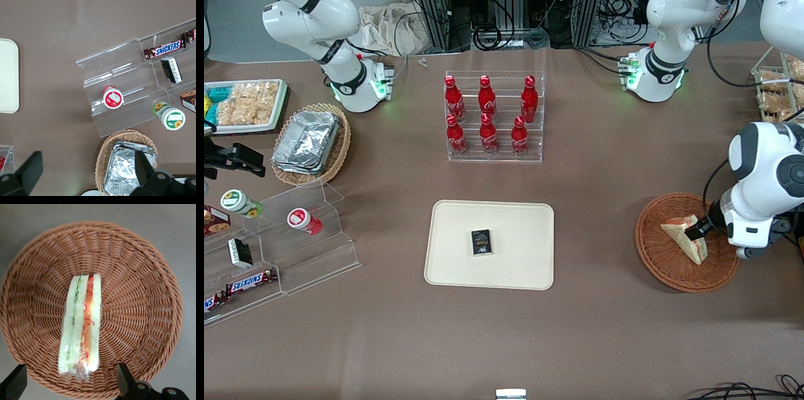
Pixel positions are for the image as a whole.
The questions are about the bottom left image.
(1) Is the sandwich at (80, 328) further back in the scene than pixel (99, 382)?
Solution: No
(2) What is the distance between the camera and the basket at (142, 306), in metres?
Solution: It's about 0.285 m away.
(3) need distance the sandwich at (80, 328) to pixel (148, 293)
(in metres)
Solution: Around 0.141 m, point to point.
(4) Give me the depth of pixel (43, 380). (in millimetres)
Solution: The depth is 274 mm.
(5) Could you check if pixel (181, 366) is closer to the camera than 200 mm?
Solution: No
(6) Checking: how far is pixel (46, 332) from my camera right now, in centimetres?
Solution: Approximately 30.2 cm.
